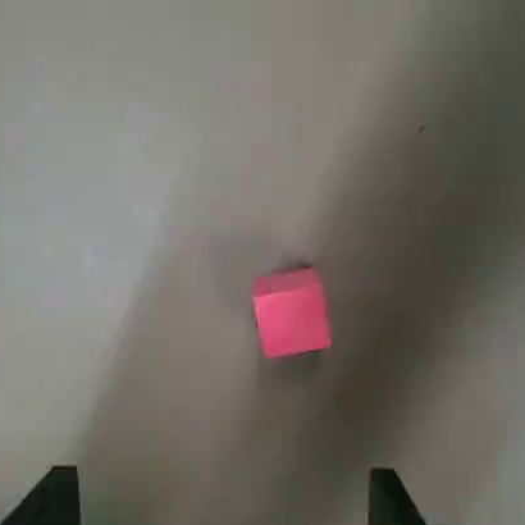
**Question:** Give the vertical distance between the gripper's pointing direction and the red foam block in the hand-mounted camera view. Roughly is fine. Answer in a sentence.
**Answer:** Nudge it 2 cm up.

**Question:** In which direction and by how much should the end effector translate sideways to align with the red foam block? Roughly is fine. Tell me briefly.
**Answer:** From here, 4 cm right.

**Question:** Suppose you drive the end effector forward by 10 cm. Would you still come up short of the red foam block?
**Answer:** Yes

